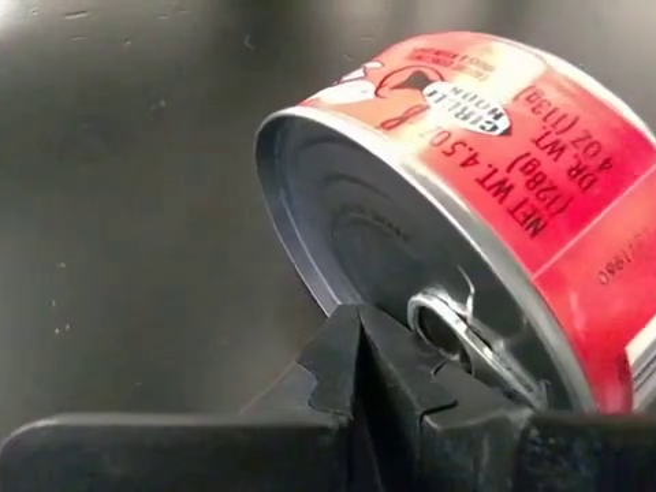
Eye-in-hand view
What's the camera's distance to the spot at [584, 59]? Report lengths in inches.
=> 6.8
Estimate the camera's range to the spot at [381, 401]. Report lengths in inches.
=> 3.1
Where along the depth axis is the spot at [75, 28], counting from the camera? Report lengths in inches.
=> 6.7
Tell me how far it is between the spot at [332, 26] and the spot at [6, 429]. Report lengths in inches.
=> 6.8
Looking at this photo, what's the depth of the spot at [332, 26]? Report lengths in inches.
=> 6.9
What's the camera's distance to the spot at [6, 429]? Report lengths in inches.
=> 4.6
From the camera, how far is the spot at [518, 227]? Report lengths in inches.
=> 2.5
